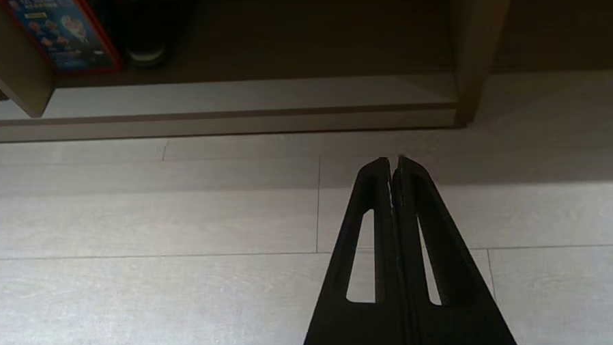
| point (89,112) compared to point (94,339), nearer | point (94,339) |
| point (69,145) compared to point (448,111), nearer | point (448,111) |
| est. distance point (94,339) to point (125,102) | 42.2 cm |
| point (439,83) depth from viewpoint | 80.5 cm |
